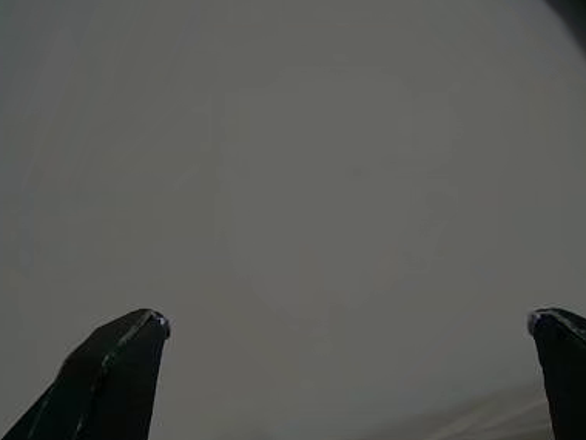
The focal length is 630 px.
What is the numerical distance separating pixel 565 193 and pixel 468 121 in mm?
77

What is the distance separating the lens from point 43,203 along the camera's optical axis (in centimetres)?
38.6

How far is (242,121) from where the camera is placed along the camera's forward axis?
16.35 inches

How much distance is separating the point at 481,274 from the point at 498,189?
60 millimetres

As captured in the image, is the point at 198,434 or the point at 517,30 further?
the point at 517,30

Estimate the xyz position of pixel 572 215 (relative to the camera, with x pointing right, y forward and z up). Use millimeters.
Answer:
(164, 369, 3)

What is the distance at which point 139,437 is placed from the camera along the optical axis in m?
0.098

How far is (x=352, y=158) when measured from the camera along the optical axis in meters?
0.395

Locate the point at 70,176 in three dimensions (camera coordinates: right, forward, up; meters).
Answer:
(-0.138, 0.396, 0.027)

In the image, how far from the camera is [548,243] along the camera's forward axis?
360 mm

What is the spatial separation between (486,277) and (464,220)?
1.50 inches

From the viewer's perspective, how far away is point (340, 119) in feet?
1.357

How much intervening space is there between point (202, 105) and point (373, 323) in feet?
0.614

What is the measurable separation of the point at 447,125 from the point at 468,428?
0.622 ft

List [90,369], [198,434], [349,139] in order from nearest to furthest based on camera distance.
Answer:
[90,369] < [198,434] < [349,139]

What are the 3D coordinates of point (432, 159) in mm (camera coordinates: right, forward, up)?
(86, 393, 37)

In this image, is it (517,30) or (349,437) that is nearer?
(349,437)

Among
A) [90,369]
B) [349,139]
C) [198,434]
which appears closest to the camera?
[90,369]

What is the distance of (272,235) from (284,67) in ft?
0.448

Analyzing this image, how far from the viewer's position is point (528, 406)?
0.325 m

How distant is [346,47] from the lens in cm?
45.2

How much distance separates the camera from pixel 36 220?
0.380 m

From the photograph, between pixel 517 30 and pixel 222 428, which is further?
pixel 517 30
